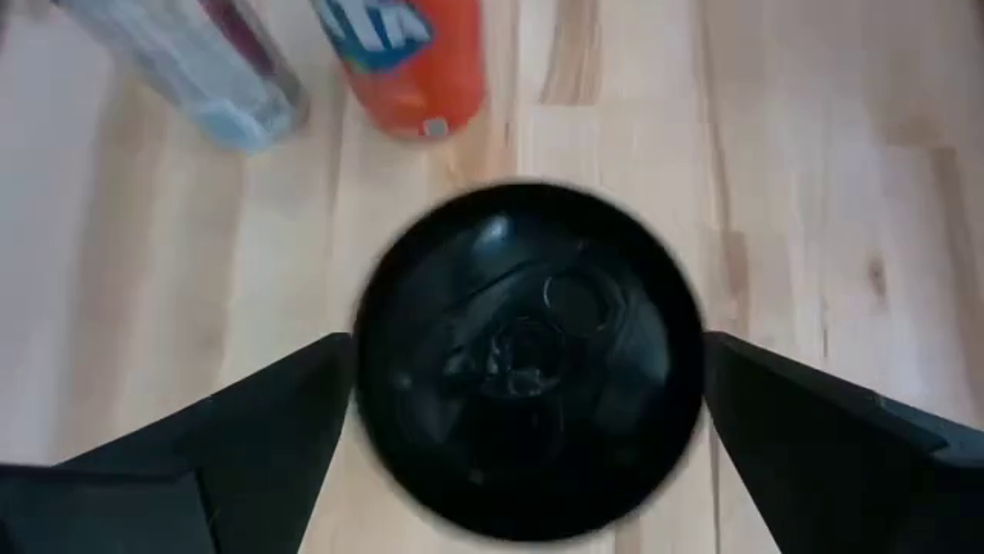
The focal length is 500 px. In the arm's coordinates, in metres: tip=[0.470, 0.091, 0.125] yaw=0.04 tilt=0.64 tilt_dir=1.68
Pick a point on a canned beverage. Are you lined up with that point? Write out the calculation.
Canned beverage: pixel (405, 40)
Spot straight below the gripper: (535, 360)
Error right in the image ≈ -0.040 m
Error up in the image ≈ 0.109 m
Image right, in the arm's axes = (cos(yaw), sin(yaw)) = (cos(0.04), sin(0.04)) = (0.999, 0.040)
Image up, in the arm's axes = (-sin(yaw), cos(yaw)) = (-0.040, 0.999)
Move = error right · image right + error up · image up = -0.040 · (0.999, 0.040) + 0.109 · (-0.040, 0.999) = (-0.044, 0.107) m
New position = tip + move = (0.470, 0.091) + (-0.044, 0.107) = (0.426, 0.198) m
Length of the move = √((-0.044)² + 0.107²) = 0.116 m
Lined up (within 0.02 m)? 0.116 ≥ 0.02, so no
